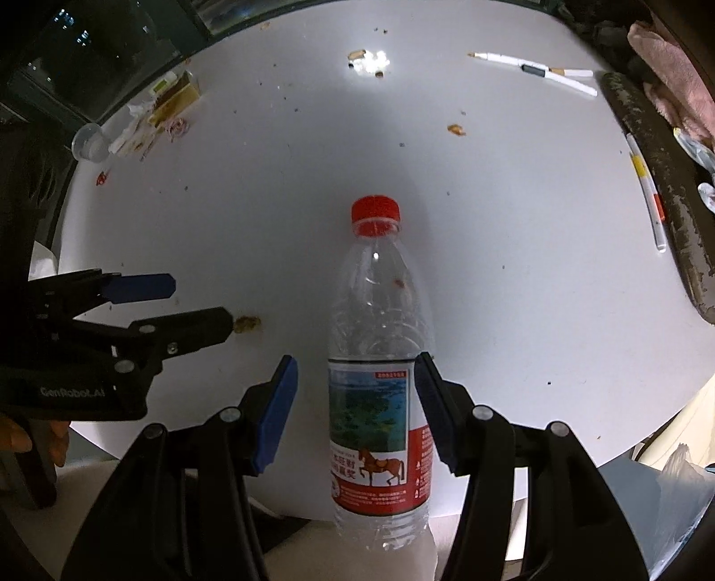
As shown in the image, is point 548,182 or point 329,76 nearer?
point 548,182

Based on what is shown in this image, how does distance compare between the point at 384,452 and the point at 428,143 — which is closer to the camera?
the point at 384,452

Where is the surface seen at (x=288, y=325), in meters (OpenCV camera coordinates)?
(-0.050, 0.022, 0.203)

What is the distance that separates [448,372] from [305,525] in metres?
0.178

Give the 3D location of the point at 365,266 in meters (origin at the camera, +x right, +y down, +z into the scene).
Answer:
(0.006, -0.016, 0.150)

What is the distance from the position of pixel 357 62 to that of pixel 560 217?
0.285 m

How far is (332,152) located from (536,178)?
185 mm

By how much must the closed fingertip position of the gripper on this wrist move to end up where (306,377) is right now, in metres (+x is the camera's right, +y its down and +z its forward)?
(-0.037, 0.024, 0.064)

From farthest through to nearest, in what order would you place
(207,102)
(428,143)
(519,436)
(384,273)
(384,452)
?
(207,102)
(428,143)
(384,273)
(384,452)
(519,436)

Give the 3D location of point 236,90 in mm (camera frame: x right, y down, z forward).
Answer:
(-163, -283, 273)

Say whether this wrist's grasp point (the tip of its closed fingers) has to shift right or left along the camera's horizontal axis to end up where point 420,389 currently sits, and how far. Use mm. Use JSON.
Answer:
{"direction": "right", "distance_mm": 27}

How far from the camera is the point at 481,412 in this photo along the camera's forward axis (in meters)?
0.076

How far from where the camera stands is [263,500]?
182 millimetres

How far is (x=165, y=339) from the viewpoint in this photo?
0.289 feet

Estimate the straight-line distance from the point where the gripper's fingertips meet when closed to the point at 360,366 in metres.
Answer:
0.003

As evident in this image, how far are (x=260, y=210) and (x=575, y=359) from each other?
0.293 m

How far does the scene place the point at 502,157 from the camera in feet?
0.636

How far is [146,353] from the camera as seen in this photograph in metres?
0.076

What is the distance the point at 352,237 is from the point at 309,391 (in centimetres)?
12.0

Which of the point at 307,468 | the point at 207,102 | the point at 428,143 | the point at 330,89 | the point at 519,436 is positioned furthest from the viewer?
the point at 207,102

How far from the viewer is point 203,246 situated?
0.232 m

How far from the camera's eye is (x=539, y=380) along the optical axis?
162mm

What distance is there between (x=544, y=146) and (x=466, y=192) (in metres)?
0.114

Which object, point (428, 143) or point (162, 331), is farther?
point (428, 143)

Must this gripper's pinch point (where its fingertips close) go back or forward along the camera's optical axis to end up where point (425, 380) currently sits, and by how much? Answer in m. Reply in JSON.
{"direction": "back", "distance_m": 0.024}

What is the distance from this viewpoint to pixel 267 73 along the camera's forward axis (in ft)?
0.881

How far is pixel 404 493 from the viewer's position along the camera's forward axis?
11.2cm
